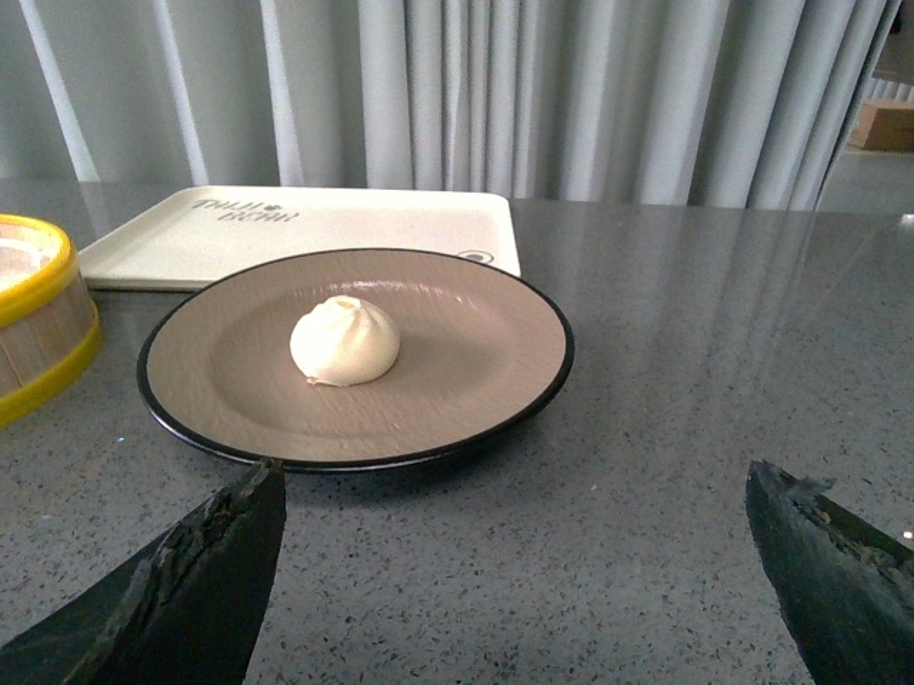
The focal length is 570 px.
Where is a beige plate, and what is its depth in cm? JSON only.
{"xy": [473, 327], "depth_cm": 34.7}
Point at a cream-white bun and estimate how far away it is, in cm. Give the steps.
Position in the image: (344, 343)
Opposite edges: (290, 341), (400, 341)
Size in pixels = 400 - 290 = 110 px
True size ≈ 5.7 cm
Distance from the camera = focal length · true size / size in pixels = 570 · 5.7 / 110 = 29.5 cm
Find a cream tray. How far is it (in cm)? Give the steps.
Position in the image: (287, 229)
Opposite edges: (92, 243), (512, 223)
Size in pixels = √((512 - 92)² + (243 - 223)²) = 420 px
True size ≈ 39.3 cm
Distance from the camera = focal length · true size / size in pixels = 570 · 39.3 / 420 = 53.3 cm
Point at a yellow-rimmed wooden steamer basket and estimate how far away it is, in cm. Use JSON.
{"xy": [36, 321], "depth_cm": 31.2}
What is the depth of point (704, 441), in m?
0.304
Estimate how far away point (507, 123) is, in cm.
66.0
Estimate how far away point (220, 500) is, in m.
0.086
